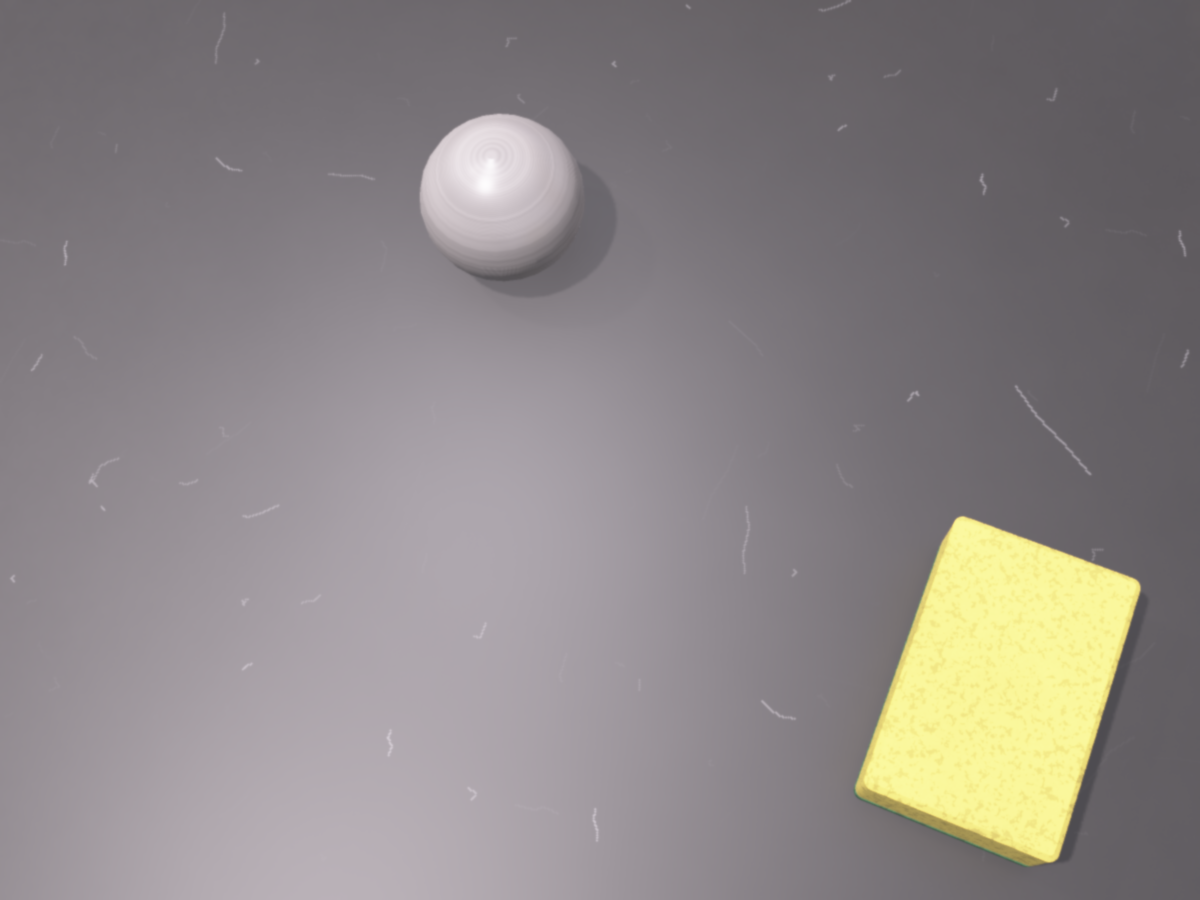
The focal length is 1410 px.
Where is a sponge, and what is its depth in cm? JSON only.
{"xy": [999, 693], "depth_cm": 49.0}
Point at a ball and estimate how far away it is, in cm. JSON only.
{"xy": [502, 197], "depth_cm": 53.9}
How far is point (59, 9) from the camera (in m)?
0.658
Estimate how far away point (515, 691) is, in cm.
53.9
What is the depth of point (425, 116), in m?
0.627
